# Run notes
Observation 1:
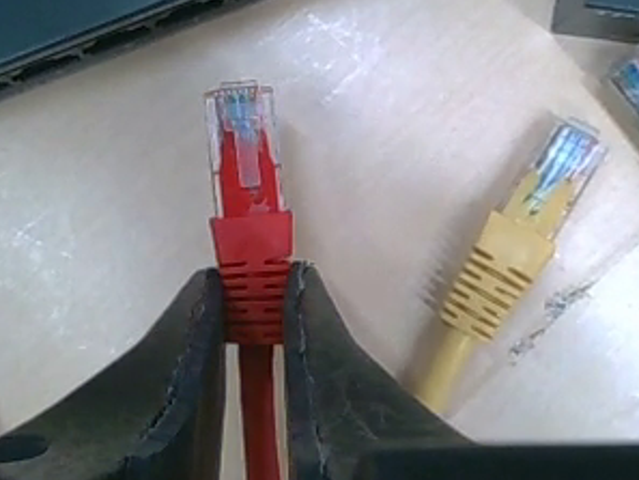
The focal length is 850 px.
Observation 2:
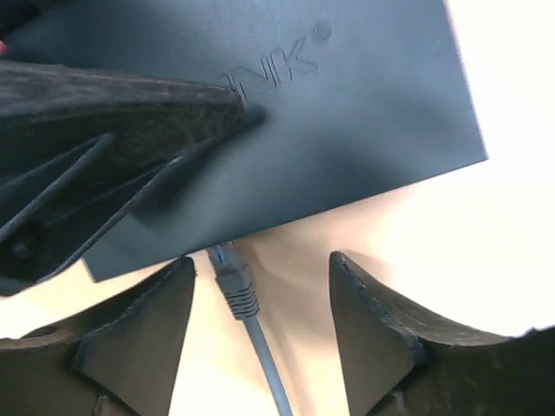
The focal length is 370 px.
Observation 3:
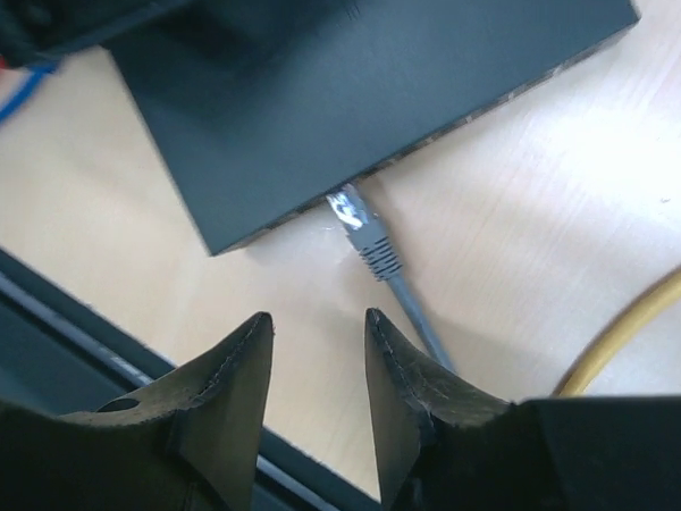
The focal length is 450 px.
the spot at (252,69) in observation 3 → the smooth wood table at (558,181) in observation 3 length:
4.7 inches
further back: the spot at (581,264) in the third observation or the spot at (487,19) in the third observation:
the spot at (581,264) in the third observation
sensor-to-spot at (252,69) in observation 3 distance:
6.4 inches
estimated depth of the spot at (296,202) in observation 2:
5.3 inches
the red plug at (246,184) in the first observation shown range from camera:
5.5 inches
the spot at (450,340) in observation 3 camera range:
7.2 inches
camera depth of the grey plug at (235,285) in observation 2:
6.4 inches
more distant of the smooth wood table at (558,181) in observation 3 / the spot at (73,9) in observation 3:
the smooth wood table at (558,181) in observation 3
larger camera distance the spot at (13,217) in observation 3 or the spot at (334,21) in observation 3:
the spot at (13,217) in observation 3
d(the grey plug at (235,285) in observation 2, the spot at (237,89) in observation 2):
3.2 inches
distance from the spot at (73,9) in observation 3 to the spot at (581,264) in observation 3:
7.1 inches
